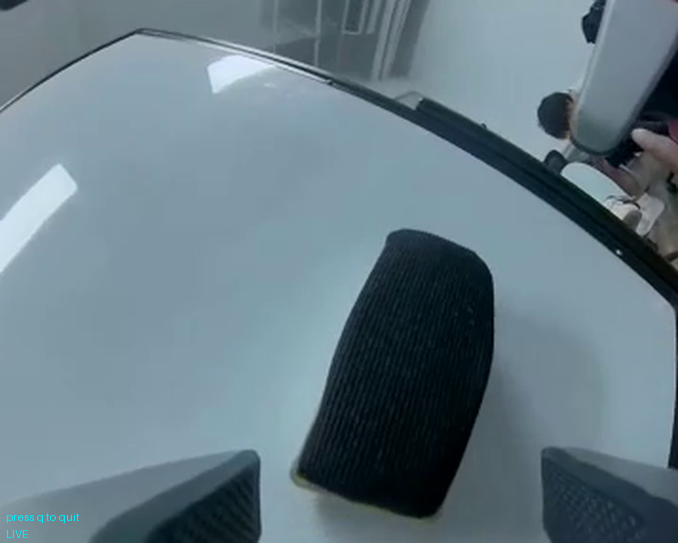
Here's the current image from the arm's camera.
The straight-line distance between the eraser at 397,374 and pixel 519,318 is 9.5 cm.
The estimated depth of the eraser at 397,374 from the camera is 8.9 cm.
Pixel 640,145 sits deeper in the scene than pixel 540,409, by 79.2 cm.
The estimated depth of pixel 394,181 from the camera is 19.1 cm.
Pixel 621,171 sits 122.2 cm from the camera.
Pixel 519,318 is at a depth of 13.7 cm.
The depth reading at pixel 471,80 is 260.4 cm.
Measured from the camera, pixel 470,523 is 8.3 cm away.
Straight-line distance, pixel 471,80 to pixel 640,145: 219.5 cm.
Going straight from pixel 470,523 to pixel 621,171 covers 215.5 cm.
